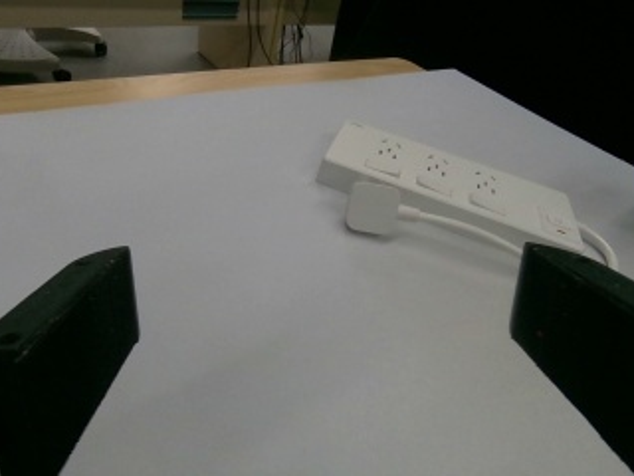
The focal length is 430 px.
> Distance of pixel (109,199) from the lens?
approximately 11.5 inches
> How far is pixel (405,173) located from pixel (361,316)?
approximately 5.8 inches
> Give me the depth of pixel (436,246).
approximately 13.5 inches
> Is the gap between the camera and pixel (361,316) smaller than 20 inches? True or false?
true
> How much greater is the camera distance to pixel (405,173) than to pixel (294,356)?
approximately 5.1 inches
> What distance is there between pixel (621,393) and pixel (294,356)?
approximately 7.0 inches
